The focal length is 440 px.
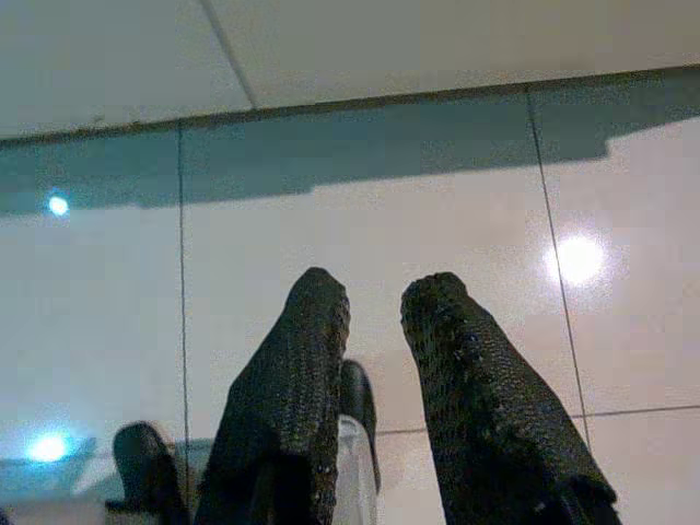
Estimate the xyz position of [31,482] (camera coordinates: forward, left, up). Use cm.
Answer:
(63.1, 46.0, -33.3)

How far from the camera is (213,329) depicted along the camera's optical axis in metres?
0.645

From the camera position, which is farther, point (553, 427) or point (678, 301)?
point (678, 301)

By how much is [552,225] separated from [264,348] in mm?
652

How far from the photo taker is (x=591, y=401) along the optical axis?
59.0 centimetres

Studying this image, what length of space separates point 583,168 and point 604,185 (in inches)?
1.51

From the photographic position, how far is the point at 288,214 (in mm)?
666

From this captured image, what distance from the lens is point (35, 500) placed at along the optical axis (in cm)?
62.0

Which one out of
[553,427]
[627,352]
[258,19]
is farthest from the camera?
[627,352]

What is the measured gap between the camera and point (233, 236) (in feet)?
2.188

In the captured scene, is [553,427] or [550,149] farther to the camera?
[550,149]

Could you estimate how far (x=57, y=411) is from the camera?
2.112 ft

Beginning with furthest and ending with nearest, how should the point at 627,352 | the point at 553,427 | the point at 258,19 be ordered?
the point at 627,352
the point at 258,19
the point at 553,427

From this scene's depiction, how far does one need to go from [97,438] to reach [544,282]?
2.261 ft

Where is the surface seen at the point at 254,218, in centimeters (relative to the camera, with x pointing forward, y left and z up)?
(66.9, 14.3, 5.6)

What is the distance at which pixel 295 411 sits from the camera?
0.061 m

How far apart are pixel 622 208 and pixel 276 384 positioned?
71.4 cm

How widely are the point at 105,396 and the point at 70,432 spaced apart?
0.239 ft

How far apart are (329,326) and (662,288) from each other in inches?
27.46

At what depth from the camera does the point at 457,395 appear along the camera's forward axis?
0.232 ft

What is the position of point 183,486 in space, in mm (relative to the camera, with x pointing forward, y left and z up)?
(618, 235, -332)

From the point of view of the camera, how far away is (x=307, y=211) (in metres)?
0.665

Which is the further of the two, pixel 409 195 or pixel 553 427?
pixel 409 195
